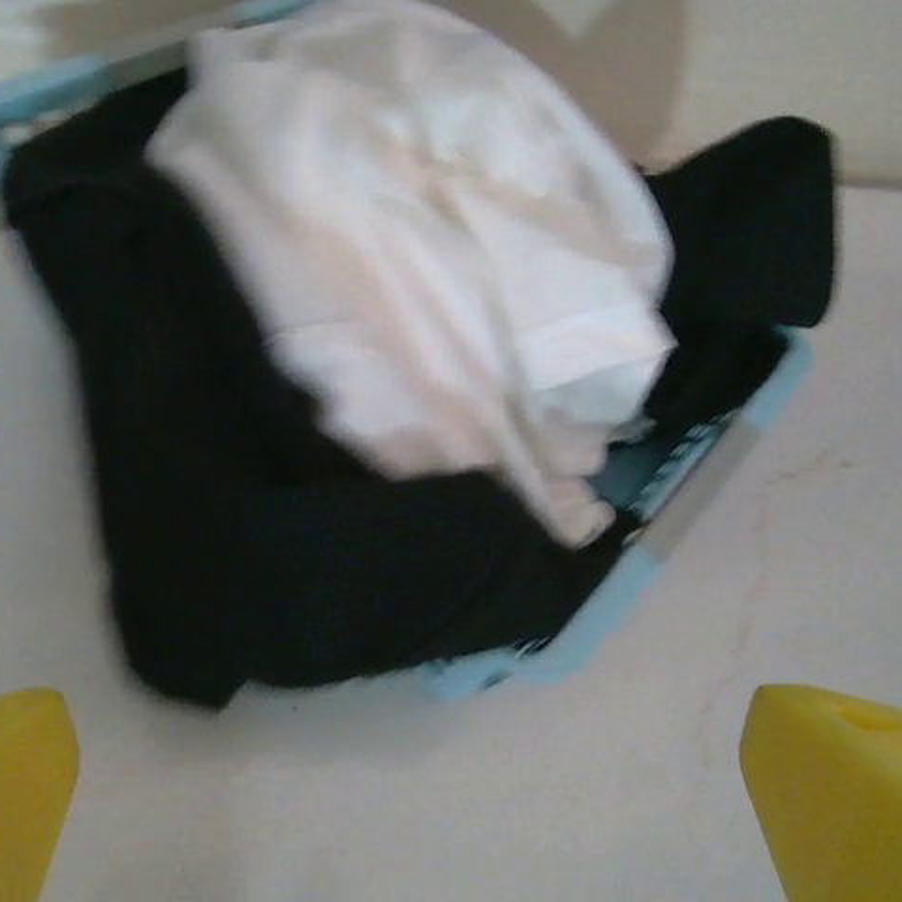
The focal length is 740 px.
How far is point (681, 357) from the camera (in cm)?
28.2
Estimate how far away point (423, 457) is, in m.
0.195
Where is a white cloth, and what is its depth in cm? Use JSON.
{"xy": [446, 248], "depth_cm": 22.6}
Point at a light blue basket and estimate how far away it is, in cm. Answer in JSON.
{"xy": [668, 489], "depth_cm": 26.5}
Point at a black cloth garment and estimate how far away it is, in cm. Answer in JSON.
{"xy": [267, 562], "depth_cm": 17.7}
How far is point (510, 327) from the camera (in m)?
0.234
